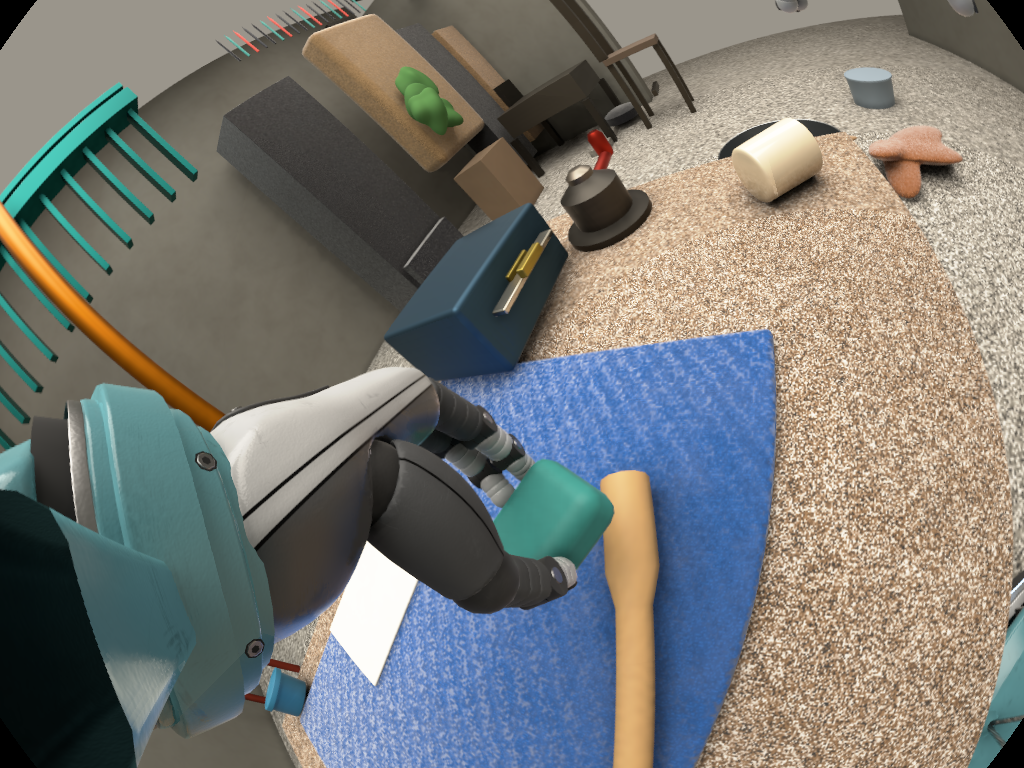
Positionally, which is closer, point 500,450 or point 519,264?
point 500,450

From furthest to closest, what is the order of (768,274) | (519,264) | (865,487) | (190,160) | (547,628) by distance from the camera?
(190,160) → (519,264) → (768,274) → (547,628) → (865,487)

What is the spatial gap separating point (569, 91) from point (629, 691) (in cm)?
265.4

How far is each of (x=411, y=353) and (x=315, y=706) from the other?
0.53m

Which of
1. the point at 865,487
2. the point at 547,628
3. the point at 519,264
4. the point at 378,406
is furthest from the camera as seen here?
the point at 519,264

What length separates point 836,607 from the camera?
0.419ft

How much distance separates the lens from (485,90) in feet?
7.34

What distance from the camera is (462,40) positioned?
6.617 feet

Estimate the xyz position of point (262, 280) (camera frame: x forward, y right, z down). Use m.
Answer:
(1.810, -1.506, -0.625)

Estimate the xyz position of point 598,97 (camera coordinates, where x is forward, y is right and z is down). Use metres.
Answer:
(2.247, 0.686, -2.272)

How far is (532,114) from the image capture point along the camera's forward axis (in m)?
2.05

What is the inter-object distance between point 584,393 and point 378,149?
3.00 metres

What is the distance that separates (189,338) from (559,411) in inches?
85.43

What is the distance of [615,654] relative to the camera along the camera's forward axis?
7.53 inches

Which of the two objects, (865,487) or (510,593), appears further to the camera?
(865,487)

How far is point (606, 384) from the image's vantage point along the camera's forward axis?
33.9 centimetres

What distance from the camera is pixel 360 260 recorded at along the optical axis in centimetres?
199.1

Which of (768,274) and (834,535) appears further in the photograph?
(768,274)

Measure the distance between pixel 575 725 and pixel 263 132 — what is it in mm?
2407

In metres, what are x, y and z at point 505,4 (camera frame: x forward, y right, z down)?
(1.707, -0.049, -2.846)

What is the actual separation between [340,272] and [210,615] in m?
2.55

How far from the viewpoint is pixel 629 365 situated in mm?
333

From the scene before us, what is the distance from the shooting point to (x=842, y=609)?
0.12m
